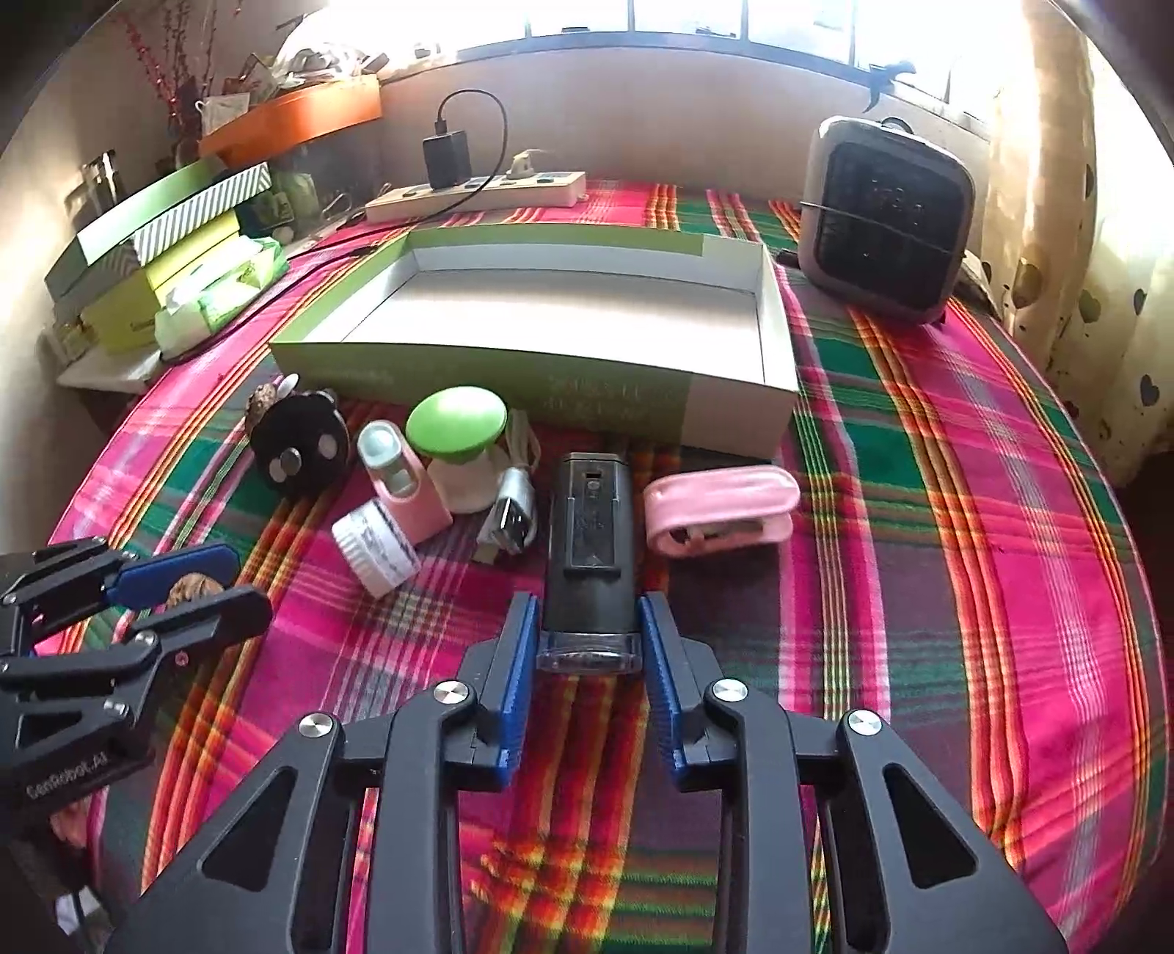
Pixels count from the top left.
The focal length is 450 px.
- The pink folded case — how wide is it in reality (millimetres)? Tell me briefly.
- Maybe 25 millimeters.
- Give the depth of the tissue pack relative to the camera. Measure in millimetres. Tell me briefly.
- 262 millimeters.
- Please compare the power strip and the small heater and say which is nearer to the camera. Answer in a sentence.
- The small heater is in front.
